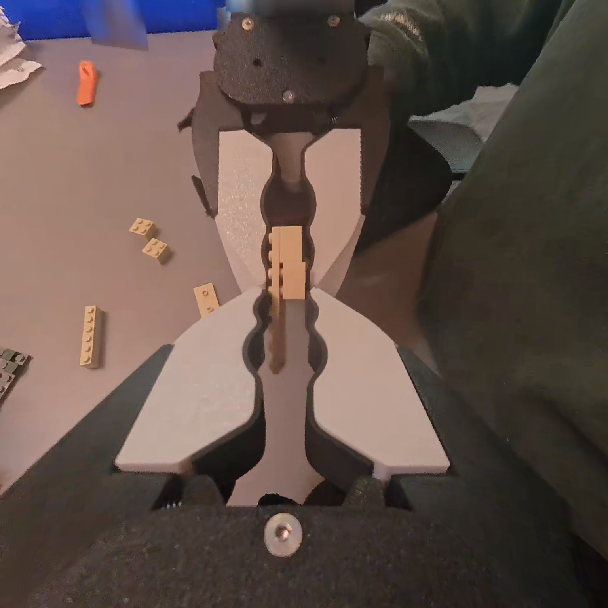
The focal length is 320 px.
[INFO] closer one (the grey table at (32, 182), the point at (438, 258)): The point at (438, 258)
[INFO] nearer to lens (the point at (162, 579) / the point at (320, 229)): The point at (162, 579)
[INFO] farther of the point at (448, 456) and the point at (566, 9): The point at (566, 9)
[INFO] depth to the point at (8, 266): 0.267 metres
[INFO] 3D distance between the point at (448, 456) and the grey table at (32, 182): 0.420 metres
[INFO] depth reading for the point at (35, 82): 0.386 metres
[INFO] range the point at (8, 266) to the point at (35, 82): 0.276 metres
